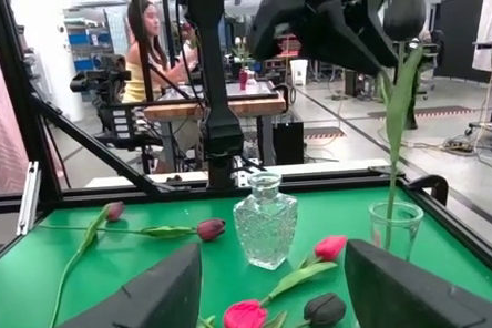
Q: Would you say the slim vase near x=395, y=228 is left or right of the gripper?
A: right
Q: Would you say the near-black artificial tulip near x=324, y=310 is left or right of the gripper?
A: right
Q: How much must you move, and which ways, to put your fingers on the pink-red tulip near x=245, y=315 in millimeters?
A: 5 mm to the left; 203 mm down; 226 mm forward
Q: Distance from the jaw tips to the near-black artificial tulip near x=324, y=310 along the approach axis in millimeters?
A: 213 mm
